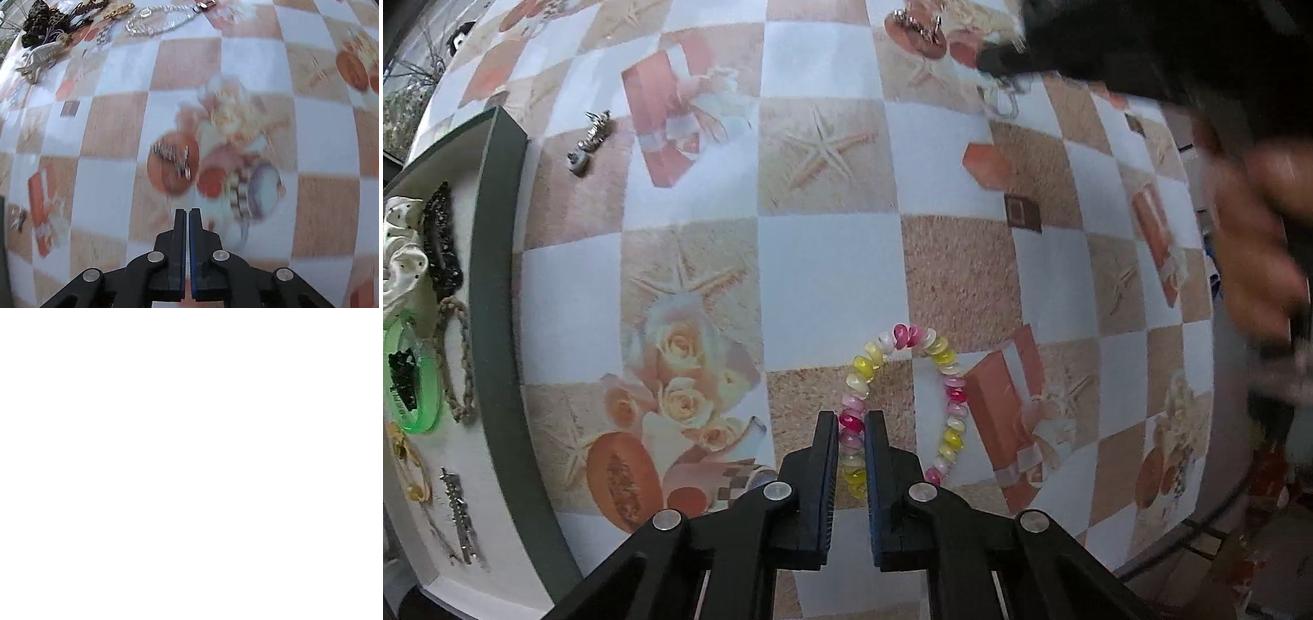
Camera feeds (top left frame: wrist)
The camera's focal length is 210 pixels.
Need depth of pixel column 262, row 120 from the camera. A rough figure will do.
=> 16 centimeters
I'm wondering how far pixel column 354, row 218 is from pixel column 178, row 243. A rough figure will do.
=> 15 centimeters
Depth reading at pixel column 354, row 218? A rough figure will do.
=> 12 centimeters
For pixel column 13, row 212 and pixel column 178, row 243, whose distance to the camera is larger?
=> Pixel column 13, row 212
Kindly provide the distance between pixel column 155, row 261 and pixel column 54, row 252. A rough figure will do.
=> 17 centimeters
